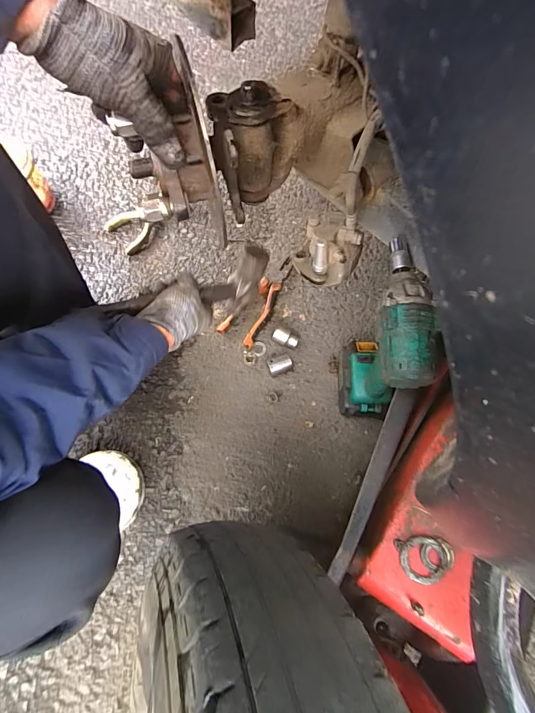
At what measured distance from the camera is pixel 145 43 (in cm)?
26.7

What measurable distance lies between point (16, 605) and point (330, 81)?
53.5 centimetres

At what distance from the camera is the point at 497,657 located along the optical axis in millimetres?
228

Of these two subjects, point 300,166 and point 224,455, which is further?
point 224,455

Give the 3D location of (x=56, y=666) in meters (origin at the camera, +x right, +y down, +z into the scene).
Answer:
(-0.286, 0.419, 0.474)

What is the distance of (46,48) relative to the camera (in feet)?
0.80

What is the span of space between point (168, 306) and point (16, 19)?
254 mm

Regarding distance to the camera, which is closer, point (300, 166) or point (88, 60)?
point (88, 60)

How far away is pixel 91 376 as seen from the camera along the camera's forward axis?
32.7 cm

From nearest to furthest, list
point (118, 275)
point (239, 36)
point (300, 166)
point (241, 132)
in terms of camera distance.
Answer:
point (241, 132) < point (300, 166) < point (239, 36) < point (118, 275)

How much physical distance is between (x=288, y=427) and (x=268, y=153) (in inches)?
15.23

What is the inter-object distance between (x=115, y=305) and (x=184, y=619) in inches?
13.10

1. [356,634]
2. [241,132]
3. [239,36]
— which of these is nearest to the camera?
[356,634]

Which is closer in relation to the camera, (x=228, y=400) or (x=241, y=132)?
(x=241, y=132)

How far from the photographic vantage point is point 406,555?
36.5 cm

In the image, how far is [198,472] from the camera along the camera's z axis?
548 millimetres

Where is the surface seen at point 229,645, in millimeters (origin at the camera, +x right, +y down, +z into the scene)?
(-18, 138, 167)

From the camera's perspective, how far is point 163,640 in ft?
0.66

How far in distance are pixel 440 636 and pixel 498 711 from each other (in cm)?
14.2

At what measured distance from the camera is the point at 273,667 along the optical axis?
15.9 cm

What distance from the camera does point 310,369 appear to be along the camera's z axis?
0.60m

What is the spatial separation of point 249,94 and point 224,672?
399 mm

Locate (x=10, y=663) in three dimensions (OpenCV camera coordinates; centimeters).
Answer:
(-35.1, 42.0, 47.8)
